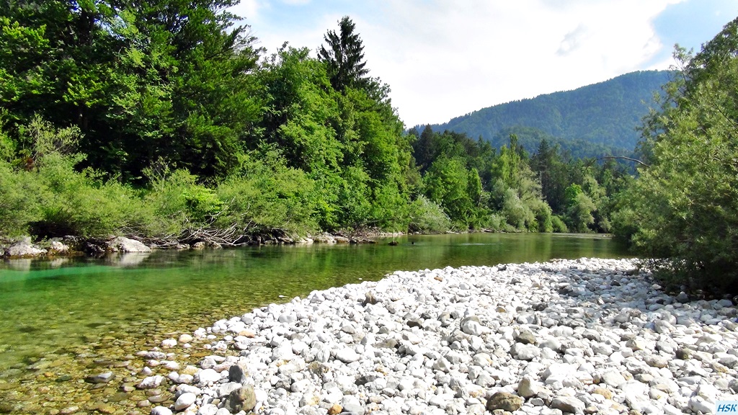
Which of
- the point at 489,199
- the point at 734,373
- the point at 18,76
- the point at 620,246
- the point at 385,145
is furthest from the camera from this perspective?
the point at 489,199

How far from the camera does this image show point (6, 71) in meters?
23.5

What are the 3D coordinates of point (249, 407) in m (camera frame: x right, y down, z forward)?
(-1.16, 1.94, 4.02)

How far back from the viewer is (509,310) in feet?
23.0

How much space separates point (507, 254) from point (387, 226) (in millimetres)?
16921

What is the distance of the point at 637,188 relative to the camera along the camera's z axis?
12.6m

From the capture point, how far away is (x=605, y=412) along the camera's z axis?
12.0 ft

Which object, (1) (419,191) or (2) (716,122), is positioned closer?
(2) (716,122)

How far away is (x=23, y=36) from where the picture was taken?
2330cm

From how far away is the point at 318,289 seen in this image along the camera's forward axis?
416 inches

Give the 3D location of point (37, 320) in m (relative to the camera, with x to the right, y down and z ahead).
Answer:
(-5.60, 1.92, 6.99)

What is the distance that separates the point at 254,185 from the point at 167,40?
11.1 m

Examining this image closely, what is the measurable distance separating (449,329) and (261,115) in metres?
27.4

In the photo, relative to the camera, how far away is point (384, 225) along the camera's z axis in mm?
38438

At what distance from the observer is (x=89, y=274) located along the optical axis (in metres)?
12.1

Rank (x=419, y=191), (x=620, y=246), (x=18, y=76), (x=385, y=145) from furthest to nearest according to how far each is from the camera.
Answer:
(x=419, y=191)
(x=385, y=145)
(x=620, y=246)
(x=18, y=76)

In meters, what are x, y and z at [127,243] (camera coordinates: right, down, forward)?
(-10.90, 1.61, 18.64)

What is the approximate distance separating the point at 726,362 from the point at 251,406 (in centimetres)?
518

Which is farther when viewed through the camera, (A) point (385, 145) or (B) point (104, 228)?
(A) point (385, 145)

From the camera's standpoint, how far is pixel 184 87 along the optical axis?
2605 centimetres

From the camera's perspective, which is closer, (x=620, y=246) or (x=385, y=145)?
(x=620, y=246)

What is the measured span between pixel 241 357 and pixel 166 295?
497cm

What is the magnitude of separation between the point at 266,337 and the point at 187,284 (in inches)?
218
